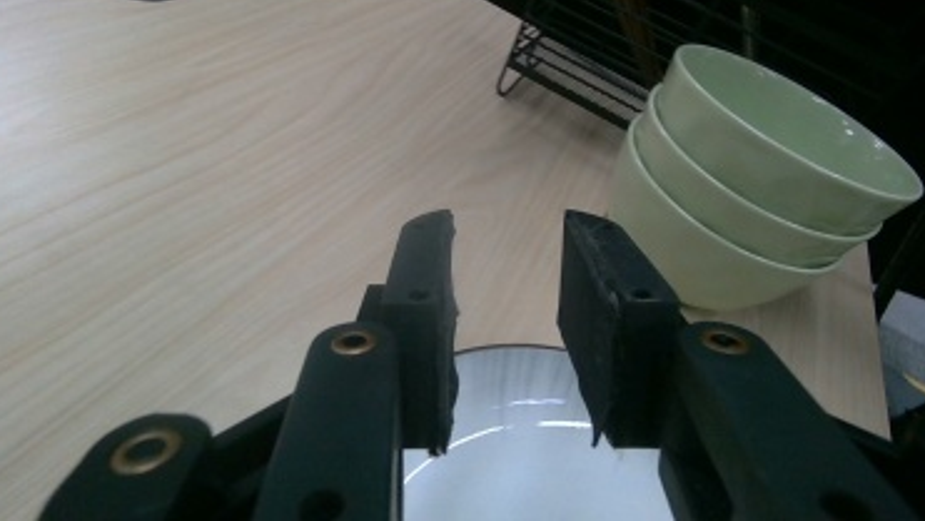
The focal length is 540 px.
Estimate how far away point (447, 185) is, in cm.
30.6
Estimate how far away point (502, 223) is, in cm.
29.8
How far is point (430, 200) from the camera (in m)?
0.293
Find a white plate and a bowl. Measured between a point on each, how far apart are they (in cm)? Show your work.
White plate: at (524, 469), depth ≈ 18.7 cm
Bowl: at (838, 178), depth ≈ 20.7 cm
Offset in the image plane ≈ 16.1 cm
Depth offset = 20.7 - 18.7 = 2.0 cm
Total distance = √(offset in the image plane² + depth offset²) = √(16.1² + 2.0²) = 16.2 cm
